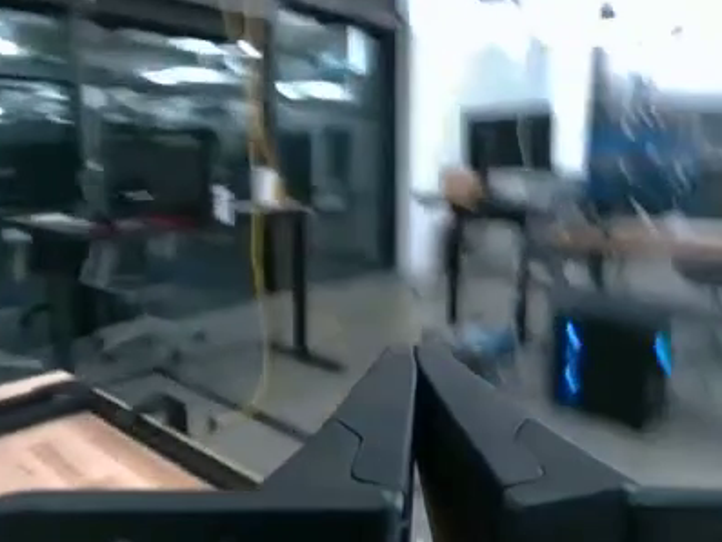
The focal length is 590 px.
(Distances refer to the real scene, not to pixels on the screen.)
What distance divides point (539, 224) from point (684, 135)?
35.90 inches

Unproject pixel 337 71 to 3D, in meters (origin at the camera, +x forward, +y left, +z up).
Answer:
(4.872, 0.197, 1.655)

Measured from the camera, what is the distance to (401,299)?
5.131 m

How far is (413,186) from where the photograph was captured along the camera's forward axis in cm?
535.4

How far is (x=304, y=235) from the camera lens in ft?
11.693

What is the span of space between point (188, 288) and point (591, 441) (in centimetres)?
288.1

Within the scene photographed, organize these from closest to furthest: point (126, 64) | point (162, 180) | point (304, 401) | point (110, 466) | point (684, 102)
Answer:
point (110, 466) < point (162, 180) < point (304, 401) < point (684, 102) < point (126, 64)

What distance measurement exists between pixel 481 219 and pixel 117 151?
211.1cm

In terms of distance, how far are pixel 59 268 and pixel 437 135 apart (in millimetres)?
3110

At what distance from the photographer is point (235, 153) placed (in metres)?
4.396

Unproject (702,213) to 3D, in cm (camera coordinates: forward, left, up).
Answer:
(313.9, -183.2, 30.8)

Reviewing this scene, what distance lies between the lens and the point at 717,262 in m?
2.950

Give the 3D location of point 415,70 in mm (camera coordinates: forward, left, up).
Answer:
(4906, -455, 1681)

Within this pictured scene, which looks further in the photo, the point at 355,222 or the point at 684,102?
the point at 355,222

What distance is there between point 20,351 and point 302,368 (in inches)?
60.81

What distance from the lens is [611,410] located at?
9.160 ft

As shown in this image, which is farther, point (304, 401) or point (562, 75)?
point (562, 75)

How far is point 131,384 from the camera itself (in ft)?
10.371

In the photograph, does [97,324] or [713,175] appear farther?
[97,324]

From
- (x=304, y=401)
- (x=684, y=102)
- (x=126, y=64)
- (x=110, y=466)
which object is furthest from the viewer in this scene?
(x=126, y=64)

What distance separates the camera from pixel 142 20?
3.792 m

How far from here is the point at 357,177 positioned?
5.239m

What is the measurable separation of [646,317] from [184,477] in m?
2.541
